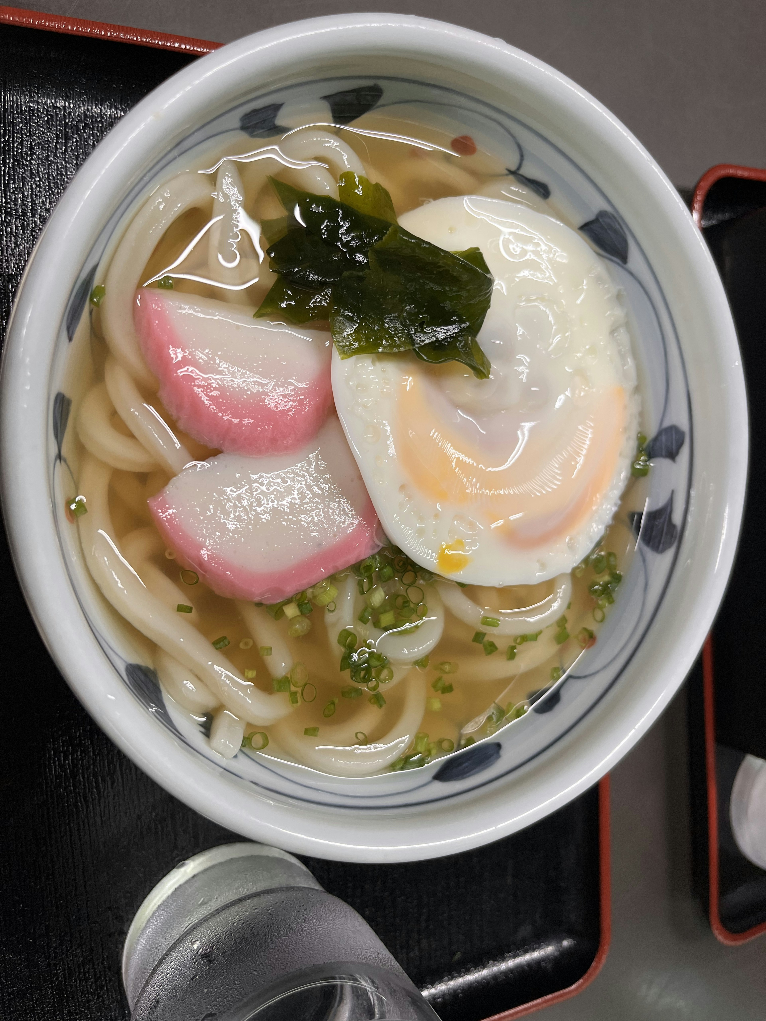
### distance the green wakame seaweed at (376, 279) and the pink kamaboko slice at (270, 519)
(a) 2.5cm (b) 3.9cm (c) 6.3cm
c

### What is the true length of the green wakame seaweed, not its size in pixels?
(a) 6.7cm (b) 12.9cm
a

### Depth reading at the green wakame seaweed?
(a) 24.4cm (b) 7.4cm (c) 13.4cm (d) 4.1cm
a

### Estimate the camera's range to the pink kamaboko slice at (270, 519).
(a) 17.7cm (b) 25.4cm
b

### I'd like the real length of the pink kamaboko slice at (270, 519), please.
(a) 3.3cm (b) 5.1cm
b

